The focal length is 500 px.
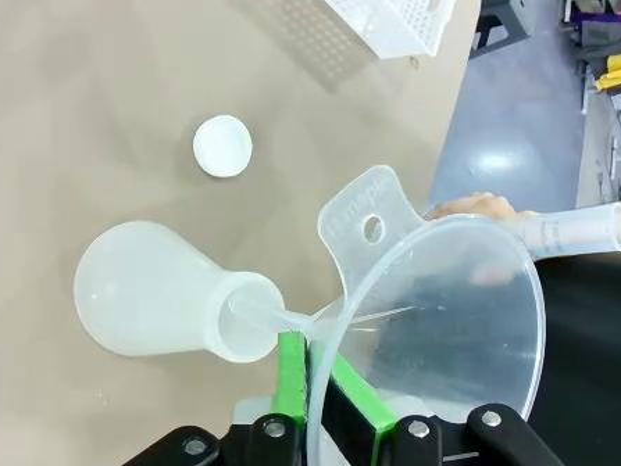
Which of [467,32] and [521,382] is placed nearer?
[521,382]

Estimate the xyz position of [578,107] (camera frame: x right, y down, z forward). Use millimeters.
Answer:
(2006, -944, 3332)

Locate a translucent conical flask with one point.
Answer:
[146,290]

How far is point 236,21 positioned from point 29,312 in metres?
0.317

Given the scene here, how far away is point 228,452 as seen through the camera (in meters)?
0.106

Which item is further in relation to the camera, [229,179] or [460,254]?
[229,179]

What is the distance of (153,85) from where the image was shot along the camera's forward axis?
0.394 m

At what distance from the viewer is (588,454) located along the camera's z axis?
1.231 feet

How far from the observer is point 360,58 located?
0.557 metres

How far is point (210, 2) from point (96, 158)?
18.5 cm

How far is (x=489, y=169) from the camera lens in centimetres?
232.9

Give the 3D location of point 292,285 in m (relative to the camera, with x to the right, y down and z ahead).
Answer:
(-0.018, 0.051, 0.491)

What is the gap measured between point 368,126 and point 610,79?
341.6 centimetres

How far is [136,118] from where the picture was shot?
0.385 m

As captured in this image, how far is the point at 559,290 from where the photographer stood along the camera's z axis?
48.4cm

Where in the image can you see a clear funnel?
(438,303)

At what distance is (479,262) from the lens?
7.10 inches

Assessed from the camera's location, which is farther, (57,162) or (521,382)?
(57,162)

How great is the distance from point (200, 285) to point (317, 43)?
34.4cm
